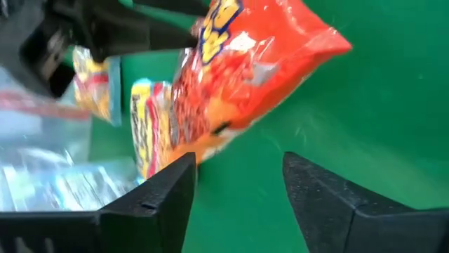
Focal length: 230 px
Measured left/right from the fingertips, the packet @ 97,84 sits 199 millimeters left.
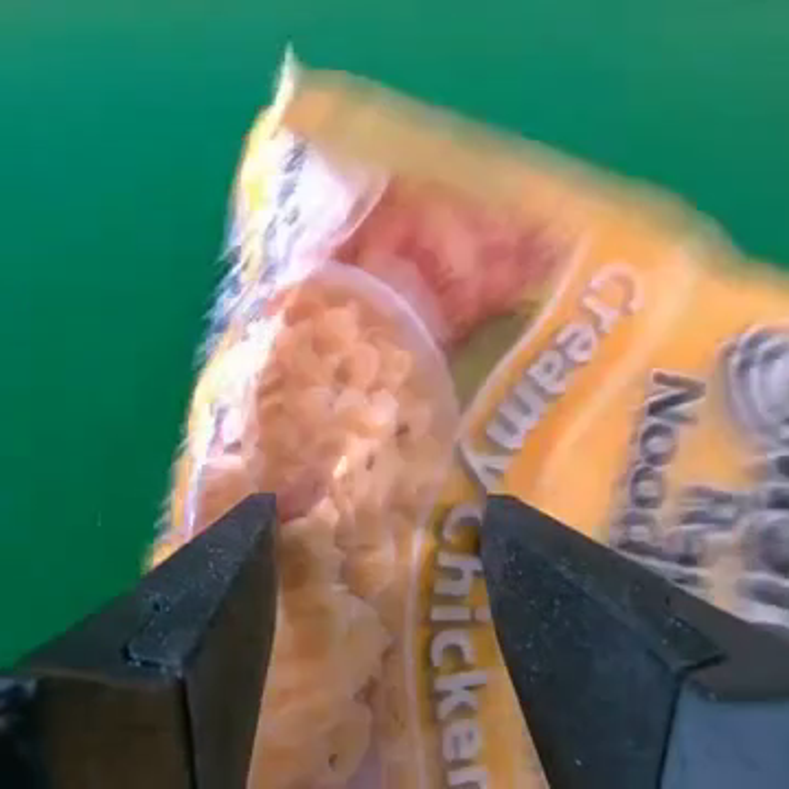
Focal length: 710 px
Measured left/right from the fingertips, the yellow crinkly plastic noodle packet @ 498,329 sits 22 millimeters right.
